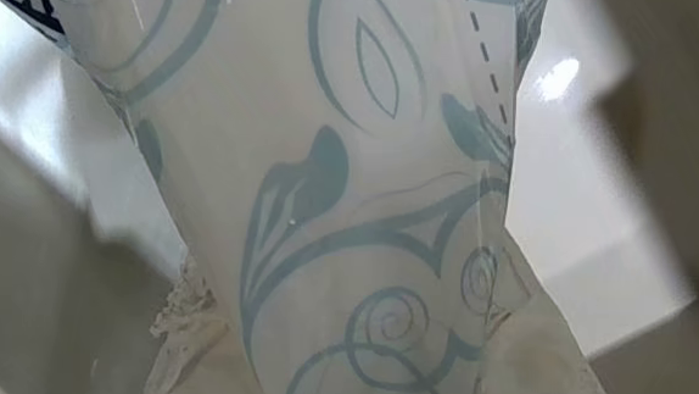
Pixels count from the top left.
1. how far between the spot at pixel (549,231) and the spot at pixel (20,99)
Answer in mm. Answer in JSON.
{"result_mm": 249}
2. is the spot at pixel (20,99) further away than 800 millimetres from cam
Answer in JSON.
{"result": false}
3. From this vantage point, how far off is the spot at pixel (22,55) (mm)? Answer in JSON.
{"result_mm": 333}
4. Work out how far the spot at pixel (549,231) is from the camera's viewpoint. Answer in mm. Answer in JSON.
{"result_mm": 379}
